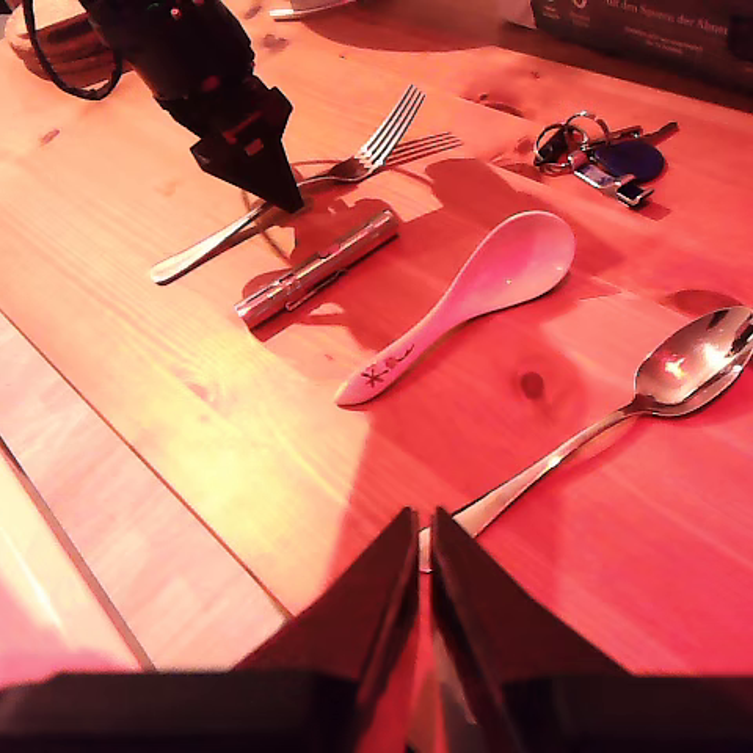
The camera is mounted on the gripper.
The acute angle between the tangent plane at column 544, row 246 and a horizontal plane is 76 deg.
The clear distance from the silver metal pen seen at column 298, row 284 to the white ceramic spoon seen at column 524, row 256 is 0.072 m.
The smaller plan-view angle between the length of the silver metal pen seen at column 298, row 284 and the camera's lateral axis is 34 deg.
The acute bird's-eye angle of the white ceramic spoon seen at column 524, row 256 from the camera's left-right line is 28 deg.
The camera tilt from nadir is 40 deg.
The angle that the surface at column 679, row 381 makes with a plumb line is 69 deg.
